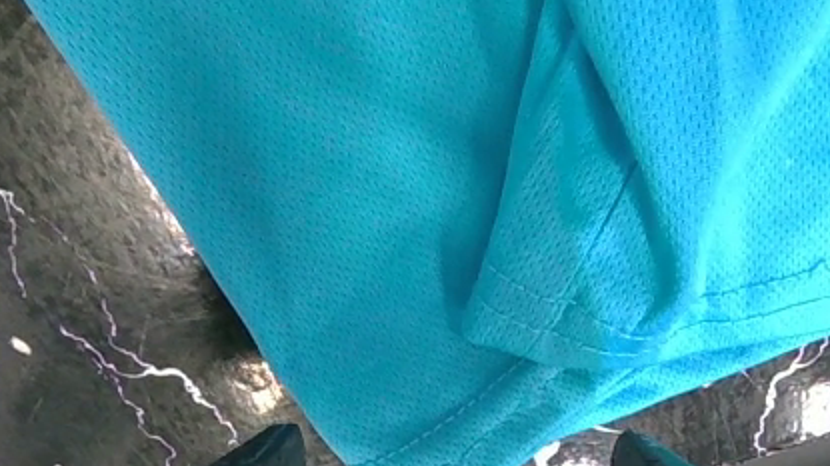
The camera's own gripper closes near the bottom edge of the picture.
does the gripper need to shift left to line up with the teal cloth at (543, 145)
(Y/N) N
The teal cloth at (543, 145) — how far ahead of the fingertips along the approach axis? 2.9cm
